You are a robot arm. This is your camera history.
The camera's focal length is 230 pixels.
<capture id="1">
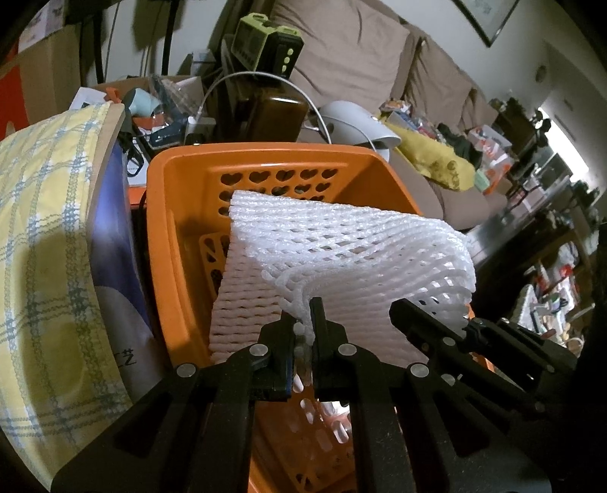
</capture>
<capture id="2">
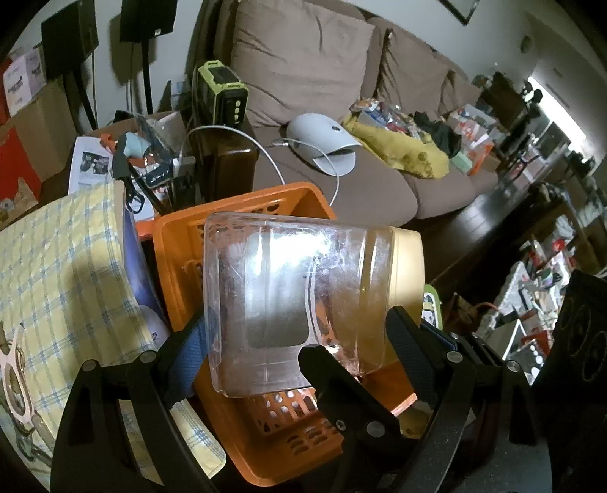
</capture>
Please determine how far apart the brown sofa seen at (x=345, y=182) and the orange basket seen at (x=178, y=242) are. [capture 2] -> 471 millimetres
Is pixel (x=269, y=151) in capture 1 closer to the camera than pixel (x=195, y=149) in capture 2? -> yes
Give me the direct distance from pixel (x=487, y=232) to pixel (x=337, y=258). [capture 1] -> 2302 millimetres
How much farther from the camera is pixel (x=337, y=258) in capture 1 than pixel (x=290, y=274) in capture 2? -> 36 millimetres
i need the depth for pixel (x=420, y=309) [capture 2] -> 126 millimetres
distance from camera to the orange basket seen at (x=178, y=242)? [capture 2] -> 294 millimetres
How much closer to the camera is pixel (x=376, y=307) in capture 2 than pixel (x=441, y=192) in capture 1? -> 568 millimetres
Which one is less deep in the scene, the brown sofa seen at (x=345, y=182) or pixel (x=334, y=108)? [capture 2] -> the brown sofa seen at (x=345, y=182)
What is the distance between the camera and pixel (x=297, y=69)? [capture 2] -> 590 millimetres
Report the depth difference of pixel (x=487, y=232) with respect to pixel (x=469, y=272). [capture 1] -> 1566 millimetres
